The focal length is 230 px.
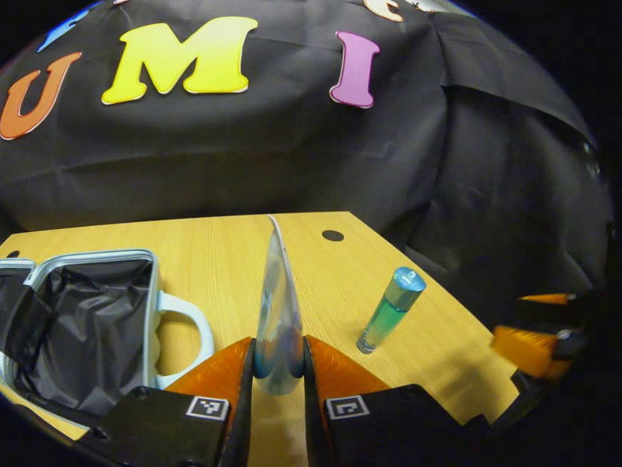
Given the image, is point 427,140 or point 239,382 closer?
point 239,382

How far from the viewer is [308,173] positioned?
57.9 centimetres

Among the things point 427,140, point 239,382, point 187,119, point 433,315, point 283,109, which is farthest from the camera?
point 427,140

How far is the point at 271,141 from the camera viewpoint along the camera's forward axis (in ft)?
1.613

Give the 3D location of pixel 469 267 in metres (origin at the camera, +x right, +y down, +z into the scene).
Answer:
(0.581, 0.128, 0.679)

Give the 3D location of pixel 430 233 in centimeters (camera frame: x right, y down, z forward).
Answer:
(45.9, -0.5, 79.3)

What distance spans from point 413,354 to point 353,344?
0.089 meters

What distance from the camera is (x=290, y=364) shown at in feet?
0.326

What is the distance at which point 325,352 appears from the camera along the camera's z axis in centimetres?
11.3

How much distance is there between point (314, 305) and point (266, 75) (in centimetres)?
54.3

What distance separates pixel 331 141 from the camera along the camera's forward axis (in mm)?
556

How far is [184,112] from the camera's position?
0.368m

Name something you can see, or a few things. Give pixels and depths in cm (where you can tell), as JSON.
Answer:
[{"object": "pale squeeze tube", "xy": [277, 304]}, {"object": "small white suitcase", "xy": [76, 326]}, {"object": "wooden table", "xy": [227, 246], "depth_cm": 42.2}, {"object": "blue-green bottle", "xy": [390, 310], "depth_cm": 19.9}]

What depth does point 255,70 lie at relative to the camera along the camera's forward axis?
0.378 m

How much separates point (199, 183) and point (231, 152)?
0.111 metres

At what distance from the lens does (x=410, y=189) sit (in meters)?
0.716

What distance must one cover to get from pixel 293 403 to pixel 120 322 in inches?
9.22

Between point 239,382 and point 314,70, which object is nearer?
point 239,382
